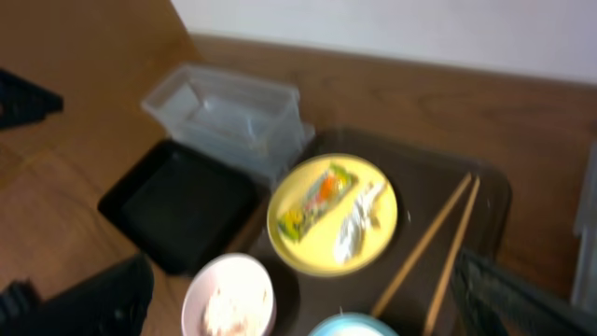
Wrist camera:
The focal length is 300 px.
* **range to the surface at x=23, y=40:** 70.9 centimetres.
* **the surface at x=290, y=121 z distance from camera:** 49.5 centimetres.
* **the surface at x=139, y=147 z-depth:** 68.5 centimetres.
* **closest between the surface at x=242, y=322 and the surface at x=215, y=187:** The surface at x=242, y=322.
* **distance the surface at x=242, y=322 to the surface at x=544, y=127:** 50.5 centimetres.
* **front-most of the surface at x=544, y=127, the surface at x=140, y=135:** The surface at x=544, y=127.
